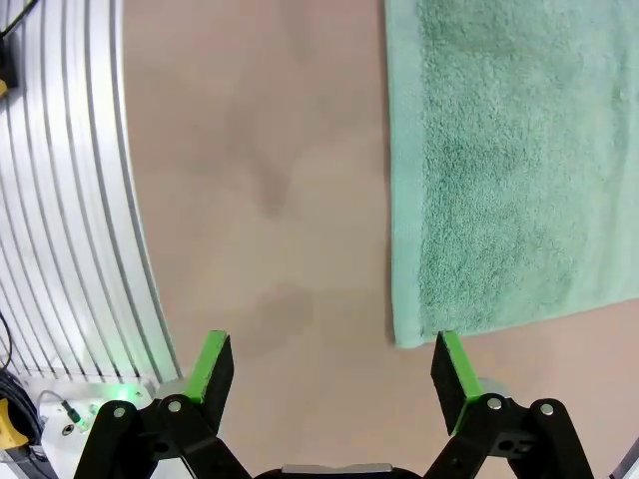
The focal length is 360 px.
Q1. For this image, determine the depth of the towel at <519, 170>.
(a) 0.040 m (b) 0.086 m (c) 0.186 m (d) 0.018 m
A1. (c)

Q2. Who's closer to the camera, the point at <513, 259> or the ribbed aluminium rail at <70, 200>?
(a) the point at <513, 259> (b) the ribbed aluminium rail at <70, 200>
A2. (a)

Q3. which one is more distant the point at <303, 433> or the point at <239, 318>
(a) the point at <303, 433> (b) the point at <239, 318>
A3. (a)

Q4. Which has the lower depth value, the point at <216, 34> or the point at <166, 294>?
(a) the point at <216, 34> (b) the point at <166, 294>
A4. (a)

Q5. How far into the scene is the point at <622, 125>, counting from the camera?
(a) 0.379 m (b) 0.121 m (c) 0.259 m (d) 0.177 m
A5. (d)

